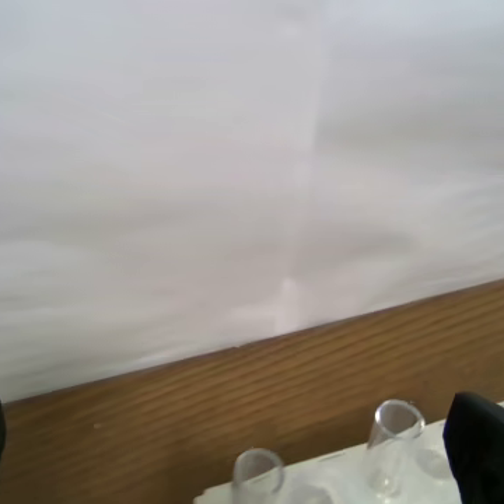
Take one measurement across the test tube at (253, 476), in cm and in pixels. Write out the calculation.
Physical size ≈ 2.1 cm
Opposite edges: (233, 476), (283, 476)
Size in the image = 283 - 233 = 50 px
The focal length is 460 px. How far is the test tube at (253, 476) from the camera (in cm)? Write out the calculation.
Distance from the camera = focal length * physical size / size in the image = 460 * 2.1 / 50 = 19.3 cm
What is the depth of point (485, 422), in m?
0.083
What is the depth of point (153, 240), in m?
0.285
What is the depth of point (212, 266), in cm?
31.2
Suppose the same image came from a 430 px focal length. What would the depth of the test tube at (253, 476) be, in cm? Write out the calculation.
Distance from the camera = focal length * physical size / size in the image = 430 * 2.1 / 50 = 18.1 cm
